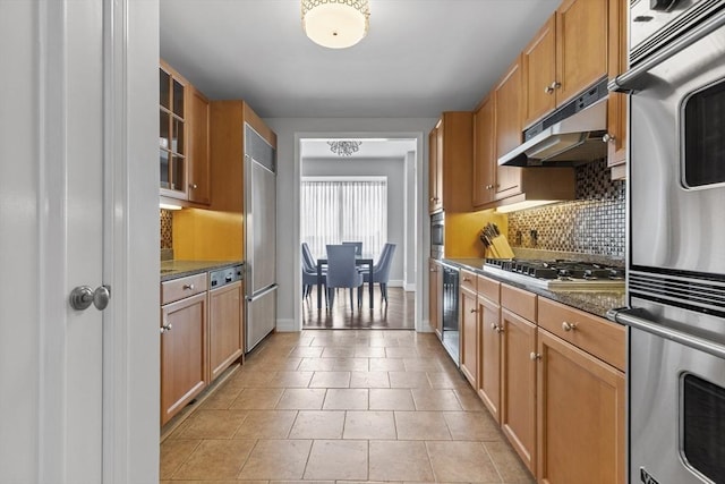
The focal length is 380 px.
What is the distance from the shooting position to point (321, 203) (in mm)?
8109

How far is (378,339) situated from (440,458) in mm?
2110

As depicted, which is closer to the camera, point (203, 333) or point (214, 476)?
point (214, 476)

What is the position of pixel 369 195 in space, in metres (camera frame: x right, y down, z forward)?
(0.16, -1.00, 8.09)

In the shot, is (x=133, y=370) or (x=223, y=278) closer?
(x=133, y=370)

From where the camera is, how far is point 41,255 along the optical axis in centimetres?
73

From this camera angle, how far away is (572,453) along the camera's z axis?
4.00 feet

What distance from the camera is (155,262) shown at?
1.10 m

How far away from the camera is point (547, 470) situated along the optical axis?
1.40m

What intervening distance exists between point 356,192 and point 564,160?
604cm

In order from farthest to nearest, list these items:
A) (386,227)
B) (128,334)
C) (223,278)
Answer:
(386,227) → (223,278) → (128,334)

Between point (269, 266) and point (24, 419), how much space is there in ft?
10.3

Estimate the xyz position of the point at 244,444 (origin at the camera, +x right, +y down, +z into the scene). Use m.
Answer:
(-0.60, 1.03, 1.92)

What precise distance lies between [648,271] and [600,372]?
35 cm

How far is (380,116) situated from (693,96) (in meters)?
3.62

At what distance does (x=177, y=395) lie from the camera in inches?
82.5

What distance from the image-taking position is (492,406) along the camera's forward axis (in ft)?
6.64

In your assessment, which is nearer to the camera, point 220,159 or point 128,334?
point 128,334

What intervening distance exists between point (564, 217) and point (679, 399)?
1943 millimetres

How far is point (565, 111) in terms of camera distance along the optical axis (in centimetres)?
185

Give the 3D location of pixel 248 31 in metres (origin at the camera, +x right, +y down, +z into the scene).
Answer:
(-0.76, -1.40, 2.51)

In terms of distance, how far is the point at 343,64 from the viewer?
2.97 metres

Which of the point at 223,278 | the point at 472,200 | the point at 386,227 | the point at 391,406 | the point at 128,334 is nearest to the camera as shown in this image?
the point at 128,334
